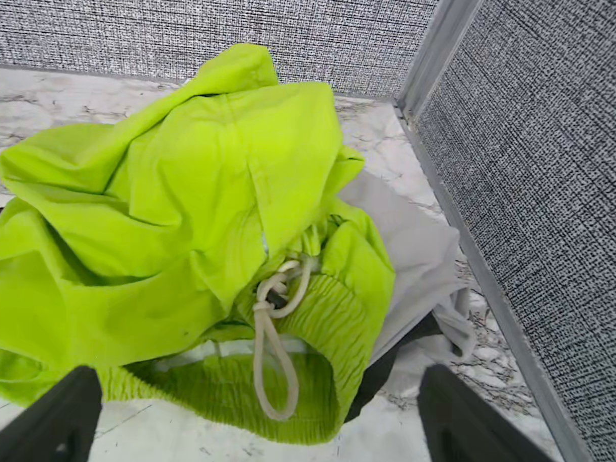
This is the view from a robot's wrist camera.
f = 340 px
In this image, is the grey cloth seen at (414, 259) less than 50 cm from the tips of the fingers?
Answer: Yes.
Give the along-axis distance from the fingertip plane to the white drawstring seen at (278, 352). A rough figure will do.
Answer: About 0.08 m.
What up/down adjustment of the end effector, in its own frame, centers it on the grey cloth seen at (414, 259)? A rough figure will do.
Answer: 0.08 m down.
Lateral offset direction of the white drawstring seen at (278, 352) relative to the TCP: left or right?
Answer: Right.
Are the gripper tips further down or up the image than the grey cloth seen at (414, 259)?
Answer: Down.
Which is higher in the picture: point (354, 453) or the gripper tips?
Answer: The gripper tips.
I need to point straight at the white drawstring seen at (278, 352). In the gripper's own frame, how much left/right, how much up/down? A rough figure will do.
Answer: 0.01 m to the right, then 0.08 m down.
